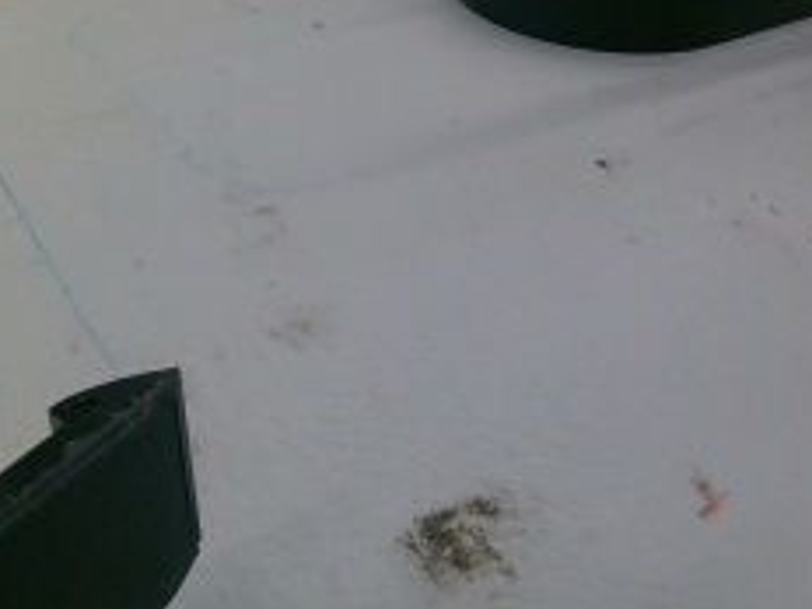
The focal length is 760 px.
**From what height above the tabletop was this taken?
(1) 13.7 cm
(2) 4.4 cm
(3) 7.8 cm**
1

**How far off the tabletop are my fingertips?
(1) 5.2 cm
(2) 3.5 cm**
1

